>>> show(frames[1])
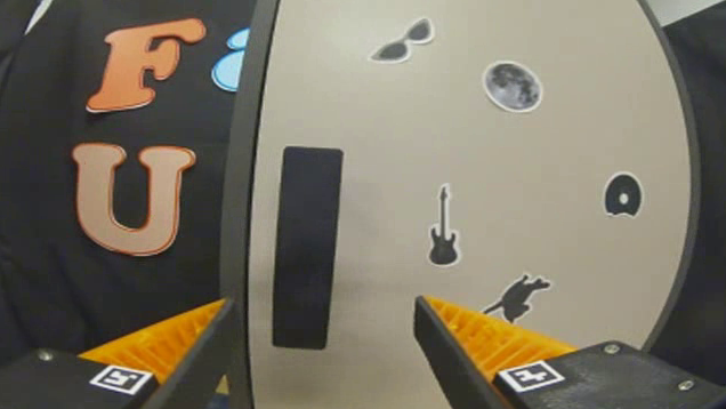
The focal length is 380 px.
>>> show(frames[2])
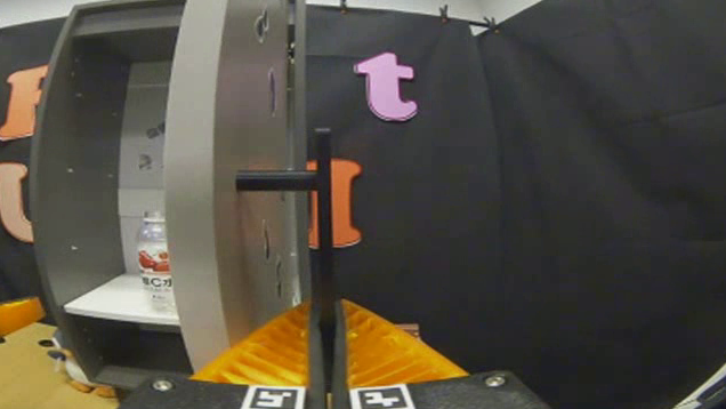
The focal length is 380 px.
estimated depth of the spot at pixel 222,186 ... 3.9 inches
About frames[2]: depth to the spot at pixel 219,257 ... 3.7 inches
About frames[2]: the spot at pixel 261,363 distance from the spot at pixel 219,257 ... 1.4 inches
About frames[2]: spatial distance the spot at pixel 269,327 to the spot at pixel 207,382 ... 1.7 inches
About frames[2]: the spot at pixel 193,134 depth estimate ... 3.5 inches
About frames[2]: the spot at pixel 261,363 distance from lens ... 3.5 inches
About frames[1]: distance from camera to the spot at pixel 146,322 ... 20.7 inches
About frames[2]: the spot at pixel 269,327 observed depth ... 4.5 inches
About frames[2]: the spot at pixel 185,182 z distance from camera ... 3.5 inches
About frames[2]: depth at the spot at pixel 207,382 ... 2.7 inches
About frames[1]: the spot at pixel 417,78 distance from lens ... 9.2 inches
